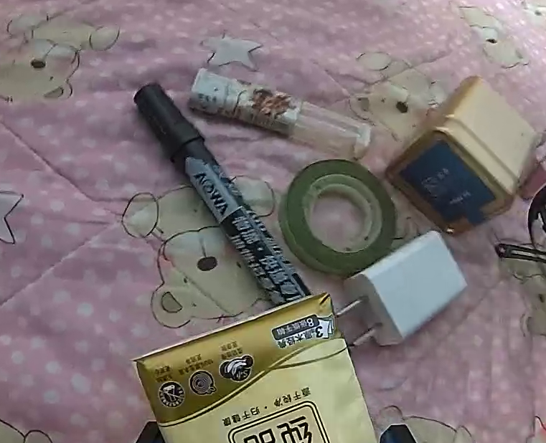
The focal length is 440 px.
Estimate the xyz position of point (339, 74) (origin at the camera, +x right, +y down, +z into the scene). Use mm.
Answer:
(33, -76, 215)

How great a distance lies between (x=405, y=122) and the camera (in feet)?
0.711

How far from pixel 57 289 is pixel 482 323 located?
0.605 feet

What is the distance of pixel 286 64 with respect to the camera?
8.16 inches

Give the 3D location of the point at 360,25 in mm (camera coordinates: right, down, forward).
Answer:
(49, -116, 235)

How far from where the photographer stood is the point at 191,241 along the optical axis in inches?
6.50

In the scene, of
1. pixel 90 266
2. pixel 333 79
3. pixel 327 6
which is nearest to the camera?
pixel 90 266

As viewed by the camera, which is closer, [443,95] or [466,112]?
[466,112]

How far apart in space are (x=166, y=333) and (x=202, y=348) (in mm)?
54

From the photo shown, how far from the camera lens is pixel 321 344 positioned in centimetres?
10.4

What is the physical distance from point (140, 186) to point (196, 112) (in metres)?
0.042

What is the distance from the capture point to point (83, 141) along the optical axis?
0.550ft

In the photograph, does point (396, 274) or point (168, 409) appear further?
point (396, 274)

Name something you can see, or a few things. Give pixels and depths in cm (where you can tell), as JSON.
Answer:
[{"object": "white charger plug", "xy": [402, 294], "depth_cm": 16.2}, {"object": "black marker", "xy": [216, 198], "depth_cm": 16.4}, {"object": "pink bear-print quilt", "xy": [46, 233], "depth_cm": 15.1}, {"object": "small clear tube", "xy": [280, 112]}, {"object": "gold-and-blue tin", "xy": [466, 165], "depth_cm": 16.7}, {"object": "green tape roll", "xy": [338, 215], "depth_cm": 18.5}]

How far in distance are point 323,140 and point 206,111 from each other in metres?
0.052

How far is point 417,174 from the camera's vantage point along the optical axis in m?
0.190

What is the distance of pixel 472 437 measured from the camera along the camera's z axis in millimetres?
168

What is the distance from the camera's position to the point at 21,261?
145 millimetres
